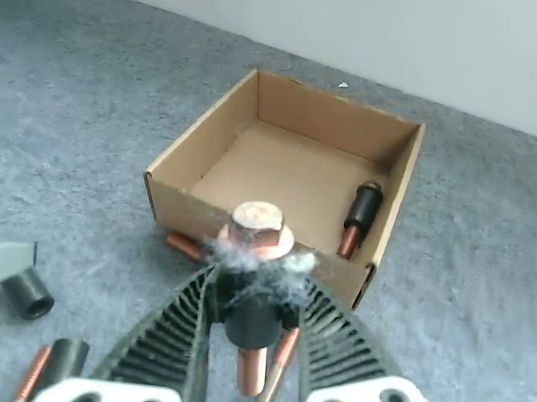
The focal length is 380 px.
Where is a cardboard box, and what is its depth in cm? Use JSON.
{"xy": [288, 144], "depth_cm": 34.3}
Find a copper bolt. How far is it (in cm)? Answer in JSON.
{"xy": [32, 374], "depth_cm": 19.4}
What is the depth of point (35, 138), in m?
0.325
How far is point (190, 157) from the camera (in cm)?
27.4
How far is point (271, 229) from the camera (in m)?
0.103
